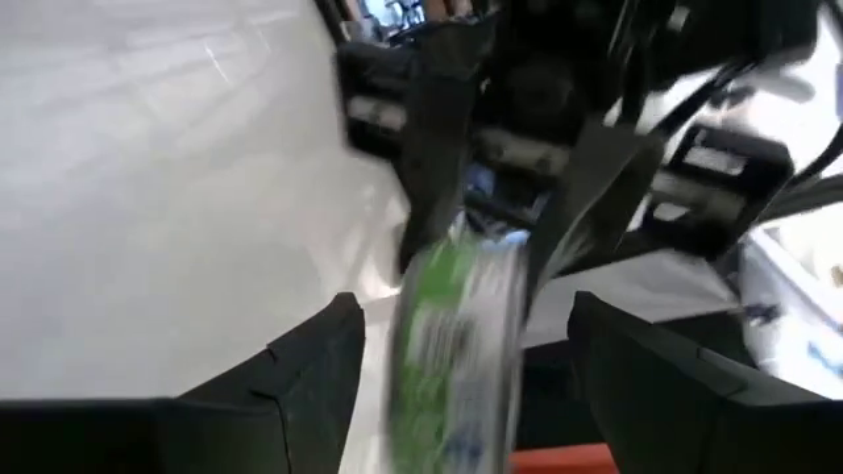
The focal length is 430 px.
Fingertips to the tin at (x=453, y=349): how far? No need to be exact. 1cm
